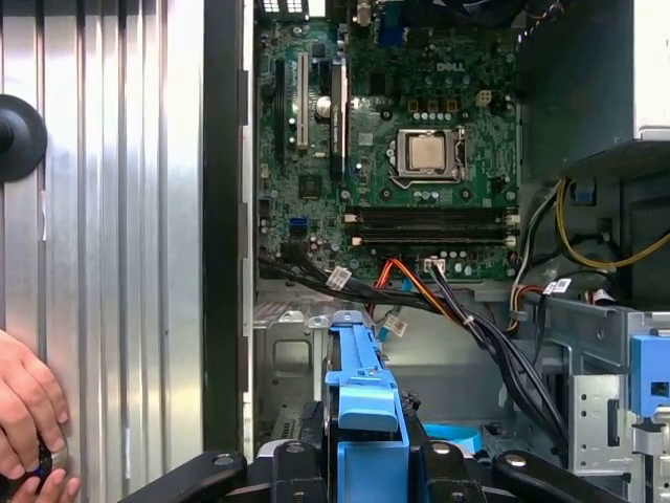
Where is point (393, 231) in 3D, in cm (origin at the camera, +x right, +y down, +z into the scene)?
(5.3, -2.3, 37.9)

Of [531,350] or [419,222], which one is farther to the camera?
[419,222]

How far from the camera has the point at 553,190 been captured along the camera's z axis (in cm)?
38.4

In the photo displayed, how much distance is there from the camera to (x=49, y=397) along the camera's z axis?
0.383 metres

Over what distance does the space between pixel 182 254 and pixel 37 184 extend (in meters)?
0.158

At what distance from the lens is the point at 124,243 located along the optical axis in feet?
1.316

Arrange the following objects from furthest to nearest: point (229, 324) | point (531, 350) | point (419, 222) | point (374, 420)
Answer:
1. point (419, 222)
2. point (531, 350)
3. point (229, 324)
4. point (374, 420)

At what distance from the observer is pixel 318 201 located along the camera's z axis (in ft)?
1.270

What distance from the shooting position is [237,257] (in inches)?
9.07

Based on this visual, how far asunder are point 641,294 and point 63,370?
551mm

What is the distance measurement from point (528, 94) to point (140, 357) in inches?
17.71

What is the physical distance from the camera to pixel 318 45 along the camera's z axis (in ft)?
1.267

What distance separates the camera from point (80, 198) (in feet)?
1.311

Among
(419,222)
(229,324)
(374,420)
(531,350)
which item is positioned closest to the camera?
(374,420)

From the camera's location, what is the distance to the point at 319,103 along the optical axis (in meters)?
0.382

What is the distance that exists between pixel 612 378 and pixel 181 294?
0.354 metres

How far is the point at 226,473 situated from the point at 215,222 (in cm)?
15.4

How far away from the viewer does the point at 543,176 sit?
0.366m

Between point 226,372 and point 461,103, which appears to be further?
point 461,103

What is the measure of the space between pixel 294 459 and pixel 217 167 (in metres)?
0.170

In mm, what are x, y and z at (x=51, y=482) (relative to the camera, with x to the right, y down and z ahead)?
(-262, 209, 378)

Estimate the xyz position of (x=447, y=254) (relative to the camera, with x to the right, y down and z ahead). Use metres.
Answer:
(0.105, -0.002, 0.387)

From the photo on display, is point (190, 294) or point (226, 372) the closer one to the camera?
point (226, 372)
